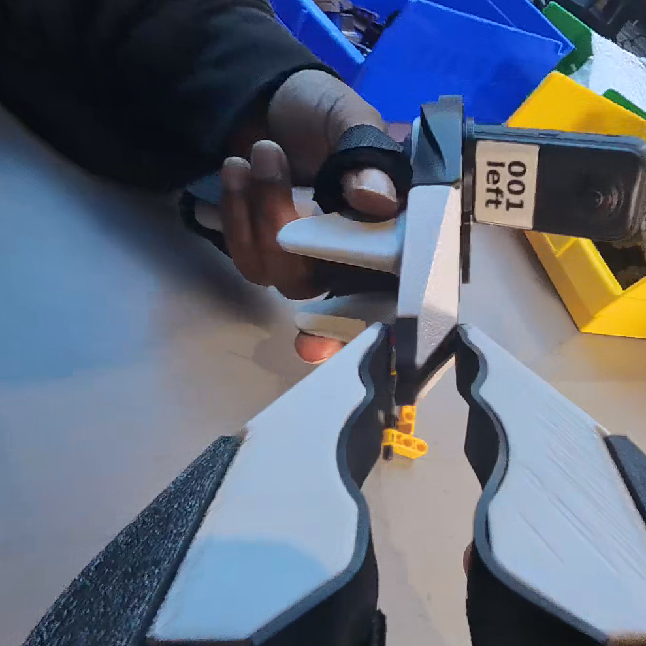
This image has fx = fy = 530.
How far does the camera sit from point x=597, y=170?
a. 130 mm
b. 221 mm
b
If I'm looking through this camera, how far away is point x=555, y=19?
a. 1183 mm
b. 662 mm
b
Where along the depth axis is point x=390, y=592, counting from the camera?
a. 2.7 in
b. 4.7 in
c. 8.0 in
c
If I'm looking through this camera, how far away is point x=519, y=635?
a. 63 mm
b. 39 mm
a
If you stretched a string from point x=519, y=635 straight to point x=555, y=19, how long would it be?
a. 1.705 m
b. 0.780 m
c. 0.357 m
b
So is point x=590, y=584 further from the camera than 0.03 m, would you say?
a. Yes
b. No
a
